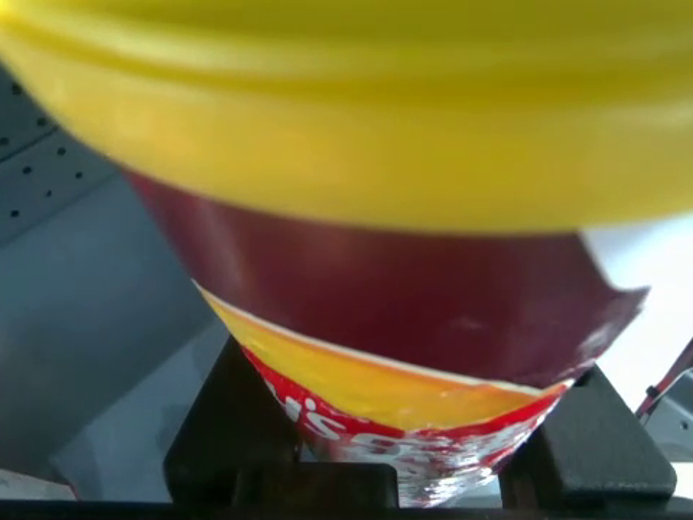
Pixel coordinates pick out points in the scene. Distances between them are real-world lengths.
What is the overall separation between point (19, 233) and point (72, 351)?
0.104m

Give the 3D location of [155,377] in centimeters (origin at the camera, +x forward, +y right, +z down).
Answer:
(28.0, -11.4, 7.0)

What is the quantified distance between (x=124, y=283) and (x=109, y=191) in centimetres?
8.1

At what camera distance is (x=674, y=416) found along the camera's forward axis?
378mm

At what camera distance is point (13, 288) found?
1.016ft

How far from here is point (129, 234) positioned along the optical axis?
33.5 centimetres

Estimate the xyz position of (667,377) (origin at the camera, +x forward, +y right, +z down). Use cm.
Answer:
(40.3, 28.0, 10.3)

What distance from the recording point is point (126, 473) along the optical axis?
25.1cm

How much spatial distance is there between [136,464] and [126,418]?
0.028 meters

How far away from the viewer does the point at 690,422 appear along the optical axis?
37.4cm

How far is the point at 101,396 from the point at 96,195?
0.503 ft

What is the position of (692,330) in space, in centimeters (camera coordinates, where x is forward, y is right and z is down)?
(42.8, 32.0, 6.5)

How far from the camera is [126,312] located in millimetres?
307

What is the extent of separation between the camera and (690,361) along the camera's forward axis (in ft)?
1.259

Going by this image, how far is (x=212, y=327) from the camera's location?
295 millimetres

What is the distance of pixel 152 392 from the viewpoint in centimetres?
27.5

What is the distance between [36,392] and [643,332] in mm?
480
